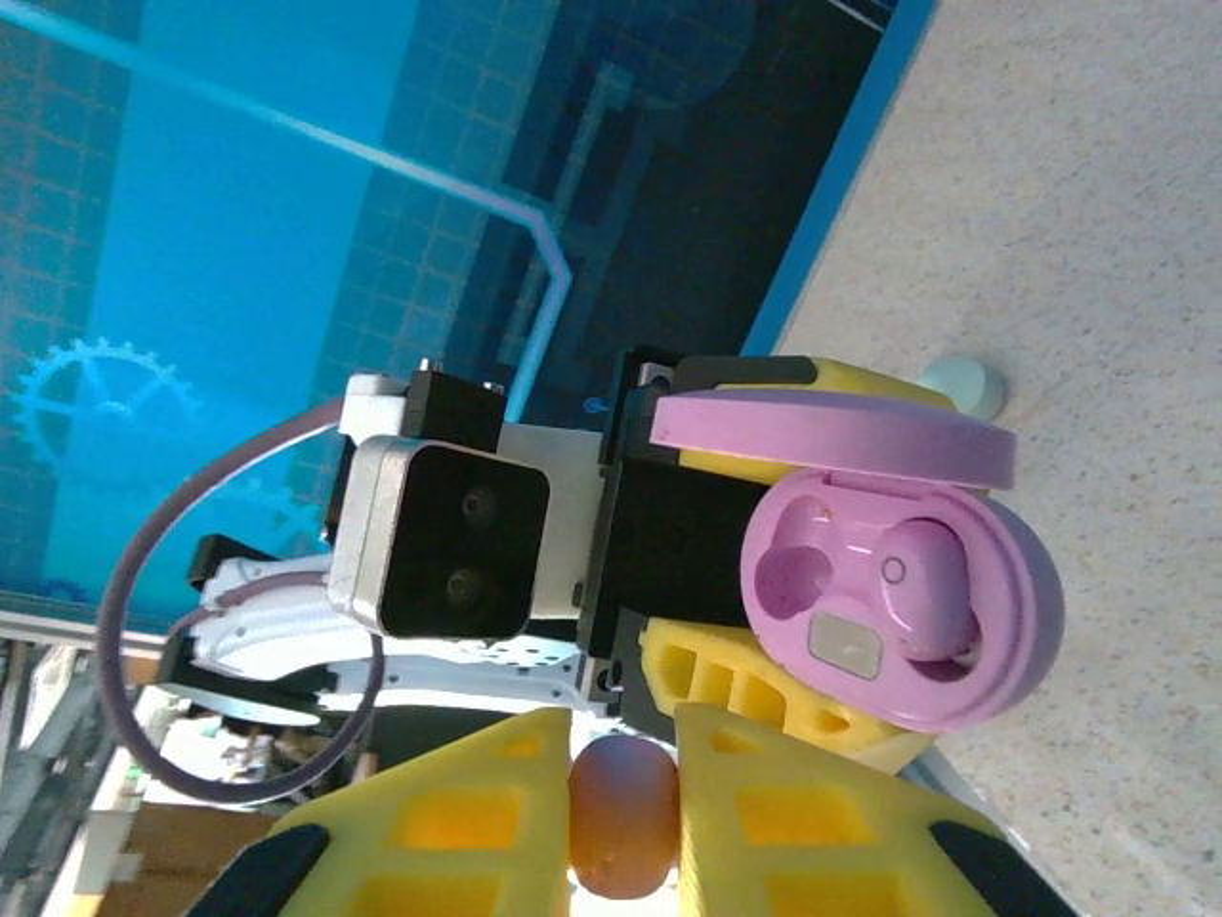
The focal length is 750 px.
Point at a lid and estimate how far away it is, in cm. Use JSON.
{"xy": [833, 430], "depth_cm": 9.6}
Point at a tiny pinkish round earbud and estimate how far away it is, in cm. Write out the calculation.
Position in the image: (930, 625)
Opposite edges: (912, 519), (936, 659)
Apparent span = sqrt((936 - 912)**2 + (659 - 519)**2) = 142 px
Physical span ~ 2.1 cm
Distance = focal length * physical span / apparent span = 750 * 2.1 / 142 = 11.1 cm
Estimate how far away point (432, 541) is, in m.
0.157
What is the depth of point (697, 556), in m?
0.194
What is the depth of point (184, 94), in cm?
60.6
